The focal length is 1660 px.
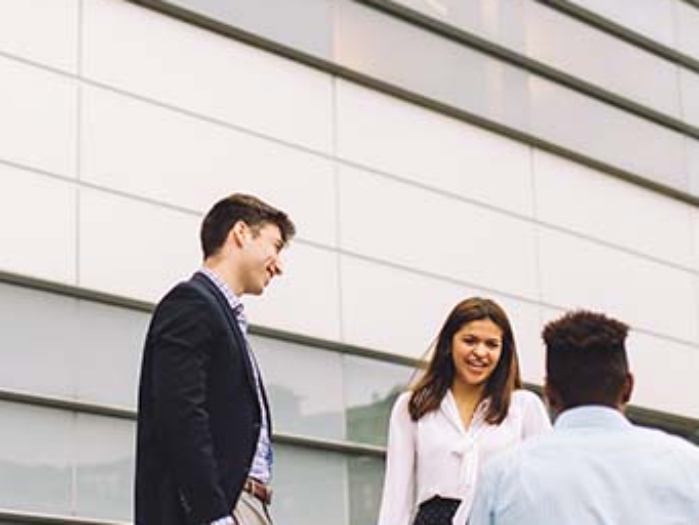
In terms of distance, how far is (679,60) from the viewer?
1625cm

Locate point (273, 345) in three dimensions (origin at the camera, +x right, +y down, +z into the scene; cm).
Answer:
(-52, 57, 1141)

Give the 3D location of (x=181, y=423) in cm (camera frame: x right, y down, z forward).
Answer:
(-54, 52, 533)

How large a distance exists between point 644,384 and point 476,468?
28.4 ft

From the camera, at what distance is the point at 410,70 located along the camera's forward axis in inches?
515

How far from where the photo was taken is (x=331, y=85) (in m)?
12.4

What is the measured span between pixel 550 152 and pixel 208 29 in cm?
400

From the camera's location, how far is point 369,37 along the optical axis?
42.0 feet

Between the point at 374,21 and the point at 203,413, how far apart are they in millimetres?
7930

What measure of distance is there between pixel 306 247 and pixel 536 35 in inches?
153

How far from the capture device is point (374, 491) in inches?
466

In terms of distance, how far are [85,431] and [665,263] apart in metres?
7.14

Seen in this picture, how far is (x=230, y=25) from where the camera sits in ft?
38.0

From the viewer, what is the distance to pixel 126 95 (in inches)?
422

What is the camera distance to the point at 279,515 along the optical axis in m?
11.0

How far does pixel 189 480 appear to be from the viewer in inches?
208

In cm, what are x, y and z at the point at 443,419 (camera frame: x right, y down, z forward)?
(37, 61, 653)

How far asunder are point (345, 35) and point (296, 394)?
288 cm
